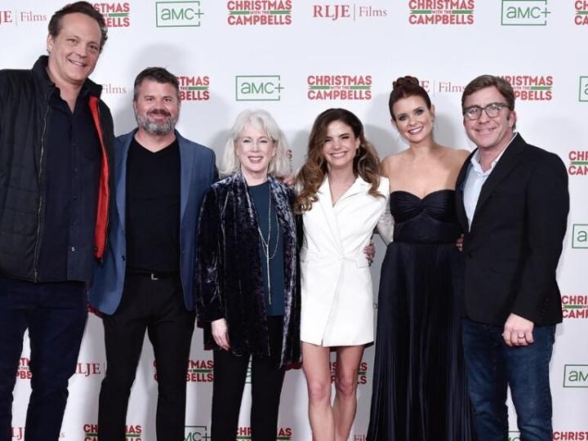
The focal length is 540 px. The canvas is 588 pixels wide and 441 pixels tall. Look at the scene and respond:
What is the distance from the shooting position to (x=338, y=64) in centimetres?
288

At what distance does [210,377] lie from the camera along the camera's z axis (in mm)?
3028

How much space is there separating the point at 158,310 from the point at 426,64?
6.09 ft

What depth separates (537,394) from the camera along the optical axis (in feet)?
6.40

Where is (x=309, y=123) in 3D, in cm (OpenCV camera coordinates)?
(8, -52, 294)

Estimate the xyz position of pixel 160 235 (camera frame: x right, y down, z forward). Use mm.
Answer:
(-543, 62, 2189)

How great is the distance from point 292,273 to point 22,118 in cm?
115

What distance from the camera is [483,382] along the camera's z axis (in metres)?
2.07

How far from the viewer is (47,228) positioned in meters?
1.93

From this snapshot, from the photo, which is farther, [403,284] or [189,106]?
[189,106]

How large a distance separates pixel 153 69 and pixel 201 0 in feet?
2.46

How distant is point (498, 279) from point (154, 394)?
197 cm

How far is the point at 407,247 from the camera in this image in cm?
229

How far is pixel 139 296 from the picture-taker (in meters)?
2.19

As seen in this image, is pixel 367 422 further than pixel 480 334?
Yes

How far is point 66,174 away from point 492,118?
1.55 meters

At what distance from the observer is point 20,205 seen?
1.86 metres

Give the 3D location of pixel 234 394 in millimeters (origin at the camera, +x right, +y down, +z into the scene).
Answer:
(-237, 692, 2161)

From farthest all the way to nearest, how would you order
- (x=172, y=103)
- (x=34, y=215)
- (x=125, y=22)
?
(x=125, y=22) > (x=172, y=103) > (x=34, y=215)

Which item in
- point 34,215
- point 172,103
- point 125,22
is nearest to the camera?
point 34,215

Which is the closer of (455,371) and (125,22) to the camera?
(455,371)

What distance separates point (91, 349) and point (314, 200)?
164cm

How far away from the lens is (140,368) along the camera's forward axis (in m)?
3.00
